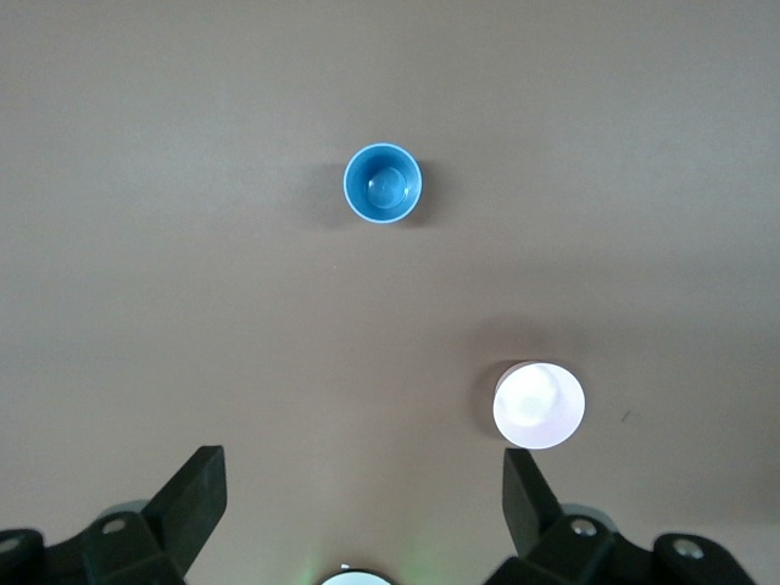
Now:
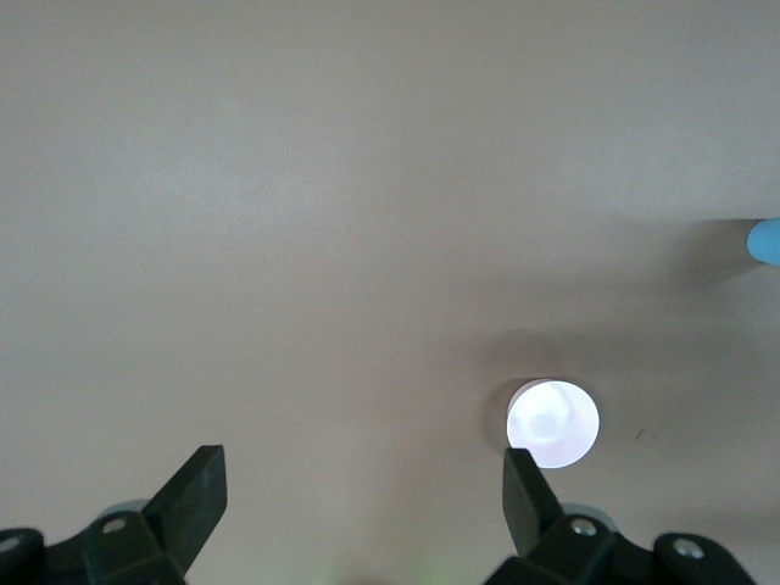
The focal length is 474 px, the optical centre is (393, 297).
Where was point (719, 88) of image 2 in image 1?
[713, 68]
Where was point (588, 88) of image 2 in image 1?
[580, 68]
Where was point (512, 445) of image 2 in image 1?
[501, 431]
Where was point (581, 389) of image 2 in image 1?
[568, 371]
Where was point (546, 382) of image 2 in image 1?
[533, 364]
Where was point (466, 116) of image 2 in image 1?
[456, 96]
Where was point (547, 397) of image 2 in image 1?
[534, 379]
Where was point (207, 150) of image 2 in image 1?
[195, 129]
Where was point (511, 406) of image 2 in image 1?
[498, 387]
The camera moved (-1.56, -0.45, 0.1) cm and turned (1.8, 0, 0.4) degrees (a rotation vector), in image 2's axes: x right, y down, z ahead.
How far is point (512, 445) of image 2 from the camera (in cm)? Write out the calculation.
Same point in image 1: (501, 431)
Lens distortion: small
Corrected for the turn = (501, 431) rotated by (-1.8, 0, -0.4) degrees = (503, 446)
Shift in x = 503 − 512 = -9 px, too small to triangulate
Depth ≈ 63.9 cm
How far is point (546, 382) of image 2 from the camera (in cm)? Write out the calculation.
Same point in image 1: (533, 364)
Lens distortion: small
Corrected for the turn = (533, 364) rotated by (-1.8, 0, -0.4) degrees = (534, 378)
Shift in x = 534 − 546 = -12 px
Pixels from centre = 534 − 393 = 141 px
Depth = (focal length × move right − pixels from centre × move ahead) ÷ shift = (474 × (-1.56) − 141 × 0.1) ÷ (-12) = (-739.44 − 14.1) ÷ (-12) = -753.54 ÷ (-12) = 62.8 cm
